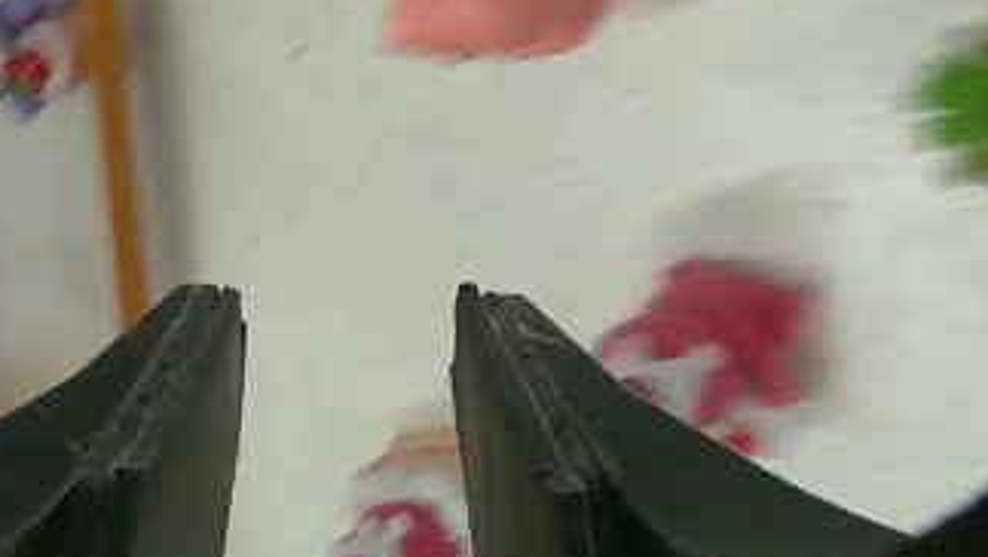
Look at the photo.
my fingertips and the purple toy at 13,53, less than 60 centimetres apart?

yes

